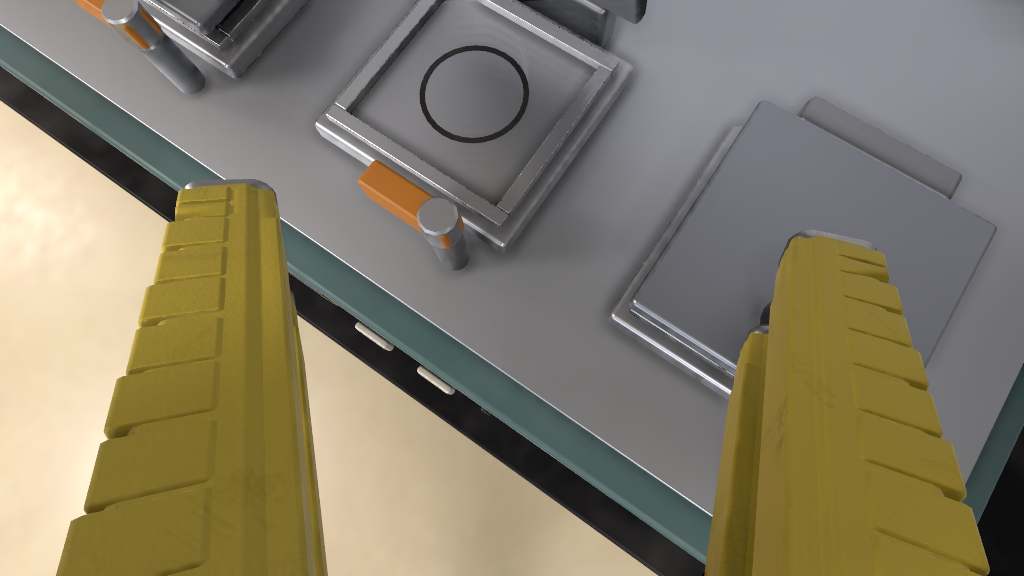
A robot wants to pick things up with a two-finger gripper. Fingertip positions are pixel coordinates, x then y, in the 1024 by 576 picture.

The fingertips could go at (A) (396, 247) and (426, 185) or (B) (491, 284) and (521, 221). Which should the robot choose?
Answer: A

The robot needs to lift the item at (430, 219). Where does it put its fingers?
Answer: [[395, 251], [446, 191]]

